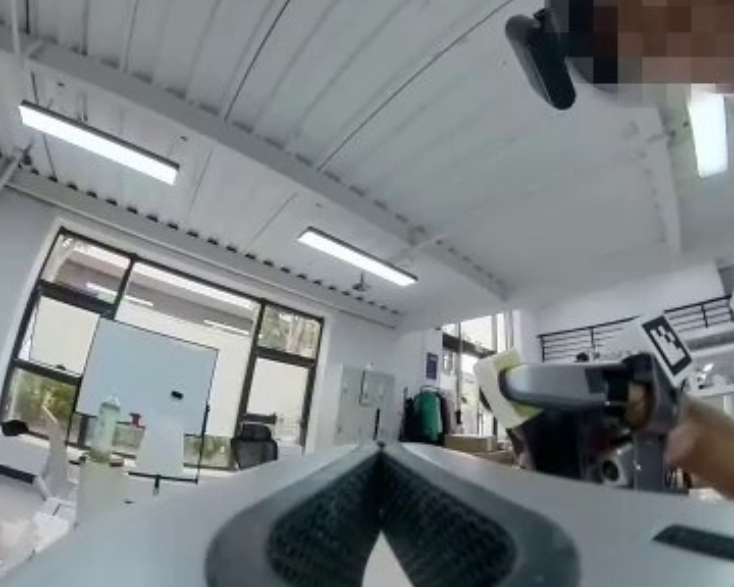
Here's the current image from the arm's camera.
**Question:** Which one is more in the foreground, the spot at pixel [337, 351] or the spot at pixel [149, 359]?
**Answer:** The spot at pixel [149, 359].

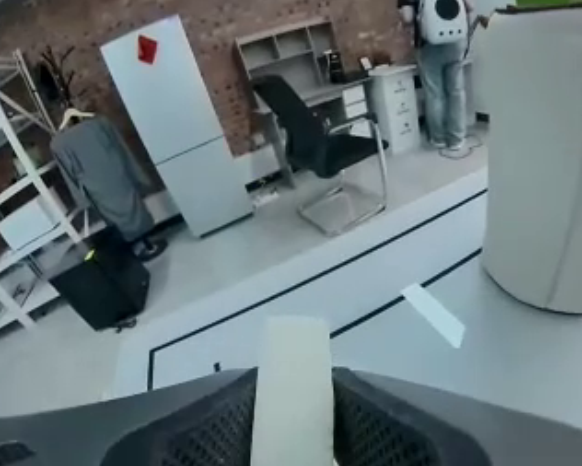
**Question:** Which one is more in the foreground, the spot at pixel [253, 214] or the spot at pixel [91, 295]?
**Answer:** The spot at pixel [91, 295].

